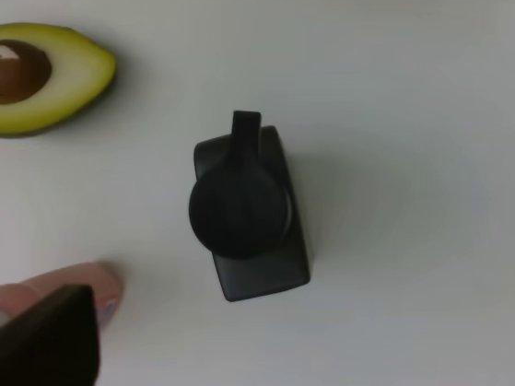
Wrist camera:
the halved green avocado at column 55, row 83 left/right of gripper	left
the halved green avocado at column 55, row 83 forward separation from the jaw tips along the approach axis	18.3 cm
